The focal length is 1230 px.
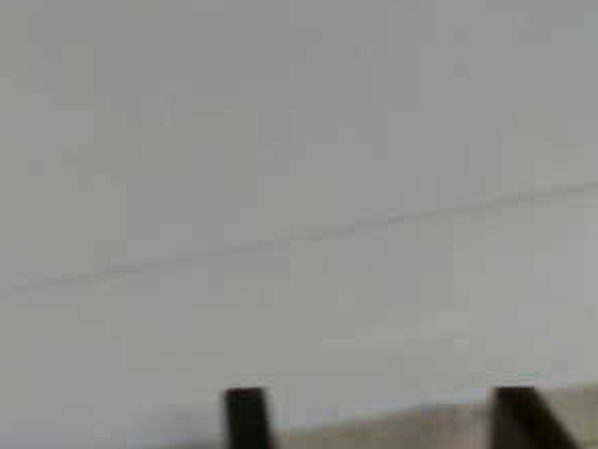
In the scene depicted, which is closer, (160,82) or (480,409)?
(480,409)

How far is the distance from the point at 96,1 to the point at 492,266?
173mm

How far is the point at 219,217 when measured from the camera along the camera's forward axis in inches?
11.32

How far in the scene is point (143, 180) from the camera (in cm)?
30.2

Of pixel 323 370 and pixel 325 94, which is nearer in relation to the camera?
pixel 323 370

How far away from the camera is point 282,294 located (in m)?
0.264

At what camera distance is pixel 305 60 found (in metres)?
0.343

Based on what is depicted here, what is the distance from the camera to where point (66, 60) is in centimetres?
35.3

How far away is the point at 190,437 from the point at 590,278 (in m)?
0.090

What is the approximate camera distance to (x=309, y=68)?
13.37 inches

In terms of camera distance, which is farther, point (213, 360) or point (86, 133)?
point (86, 133)

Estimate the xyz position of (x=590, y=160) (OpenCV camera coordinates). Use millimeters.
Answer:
(67, -15, 296)

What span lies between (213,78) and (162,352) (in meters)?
0.109

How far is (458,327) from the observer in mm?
253

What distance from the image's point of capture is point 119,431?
23.6cm

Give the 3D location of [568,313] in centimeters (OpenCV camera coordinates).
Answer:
(5.3, 1.8, 25.5)

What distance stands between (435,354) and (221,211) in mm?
68

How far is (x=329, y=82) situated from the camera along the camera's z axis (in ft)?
1.092

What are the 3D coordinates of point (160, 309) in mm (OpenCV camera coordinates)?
(-30, 18, 263)

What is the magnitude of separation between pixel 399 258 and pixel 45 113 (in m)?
0.114
